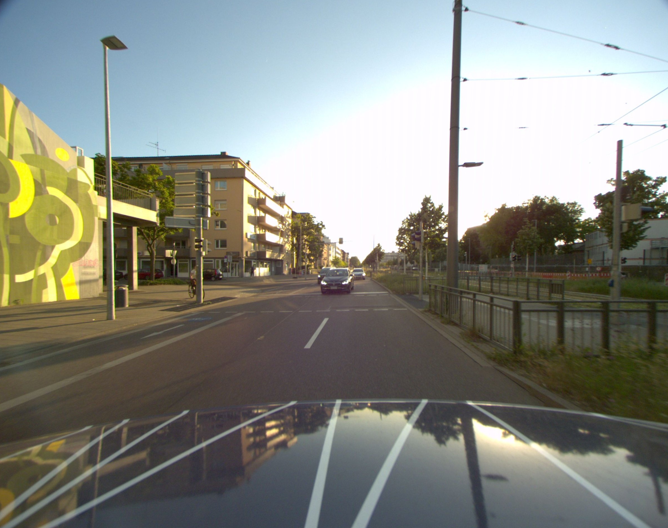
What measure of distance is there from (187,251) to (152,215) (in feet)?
68.1

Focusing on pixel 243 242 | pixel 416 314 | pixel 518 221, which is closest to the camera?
pixel 416 314

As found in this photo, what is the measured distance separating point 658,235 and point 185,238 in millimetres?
68052

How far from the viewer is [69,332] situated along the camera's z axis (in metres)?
7.03

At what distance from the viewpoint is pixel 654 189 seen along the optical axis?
165ft

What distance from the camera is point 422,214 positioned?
17.4 meters

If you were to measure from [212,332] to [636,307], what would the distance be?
15.6 metres

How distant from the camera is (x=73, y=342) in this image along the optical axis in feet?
20.5

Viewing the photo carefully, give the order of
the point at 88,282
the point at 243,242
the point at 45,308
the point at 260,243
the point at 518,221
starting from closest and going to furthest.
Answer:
the point at 45,308 → the point at 88,282 → the point at 243,242 → the point at 260,243 → the point at 518,221

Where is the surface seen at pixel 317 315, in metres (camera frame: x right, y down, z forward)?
(-0.58, 1.85, 9.01)

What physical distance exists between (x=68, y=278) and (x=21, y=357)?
28.9 feet

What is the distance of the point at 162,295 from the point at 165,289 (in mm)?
3961

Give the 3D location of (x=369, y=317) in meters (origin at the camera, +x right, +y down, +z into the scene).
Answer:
(1.20, 1.79, 8.38)

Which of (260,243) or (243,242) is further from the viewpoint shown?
(260,243)

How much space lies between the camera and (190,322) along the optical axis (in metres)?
8.48

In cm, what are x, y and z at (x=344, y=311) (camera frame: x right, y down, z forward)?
(42, 181, 962)

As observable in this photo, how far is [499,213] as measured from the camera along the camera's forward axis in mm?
74956

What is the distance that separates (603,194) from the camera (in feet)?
179

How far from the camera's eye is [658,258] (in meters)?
35.2

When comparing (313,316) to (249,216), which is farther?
(249,216)

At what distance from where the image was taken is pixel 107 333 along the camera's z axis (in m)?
7.09

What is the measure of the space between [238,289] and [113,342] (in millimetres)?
14216

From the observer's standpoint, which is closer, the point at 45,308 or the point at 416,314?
the point at 416,314
